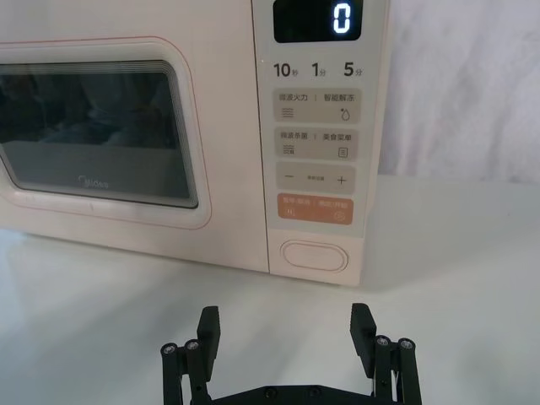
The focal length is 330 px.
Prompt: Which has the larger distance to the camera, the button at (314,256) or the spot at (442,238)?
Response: The spot at (442,238) is the more distant one.

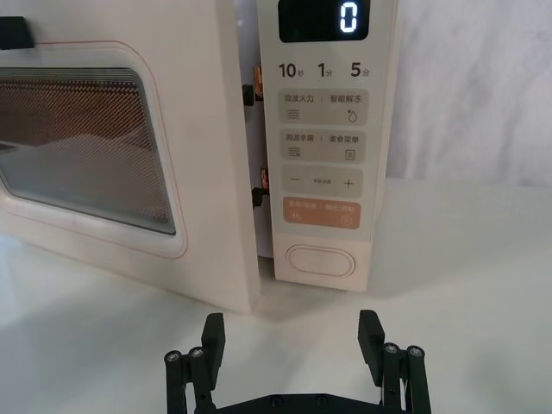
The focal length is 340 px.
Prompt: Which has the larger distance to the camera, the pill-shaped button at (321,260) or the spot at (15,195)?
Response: The spot at (15,195) is the more distant one.

